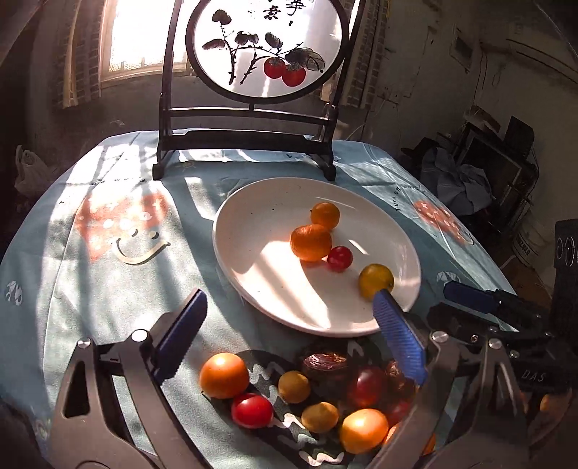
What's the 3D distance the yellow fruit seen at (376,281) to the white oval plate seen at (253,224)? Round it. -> About 7 in.
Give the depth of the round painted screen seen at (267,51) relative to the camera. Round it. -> Roughly 12 in from the viewpoint.
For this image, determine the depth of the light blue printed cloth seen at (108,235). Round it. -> Its depth is about 8 in.
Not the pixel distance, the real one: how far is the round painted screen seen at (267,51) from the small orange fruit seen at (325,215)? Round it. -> The distance is about 13 in.
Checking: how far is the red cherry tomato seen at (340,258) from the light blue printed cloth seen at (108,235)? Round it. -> They're about 11 in apart.
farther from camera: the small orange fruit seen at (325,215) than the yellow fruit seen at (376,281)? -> yes
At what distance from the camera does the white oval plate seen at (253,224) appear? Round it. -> Around 11 in.
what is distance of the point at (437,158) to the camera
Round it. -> The point at (437,158) sits about 37 in away.
